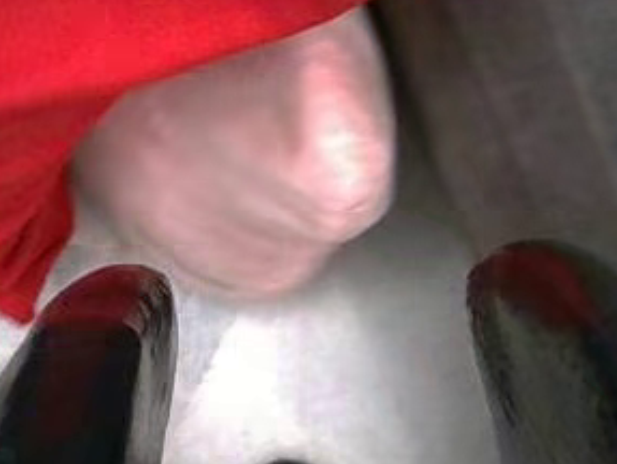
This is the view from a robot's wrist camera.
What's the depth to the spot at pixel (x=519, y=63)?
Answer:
about 26.0 centimeters
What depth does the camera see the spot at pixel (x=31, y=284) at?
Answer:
about 58.0 centimeters
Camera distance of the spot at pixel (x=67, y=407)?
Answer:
about 6.4 centimeters
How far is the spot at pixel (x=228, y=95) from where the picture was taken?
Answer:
about 31.5 centimeters
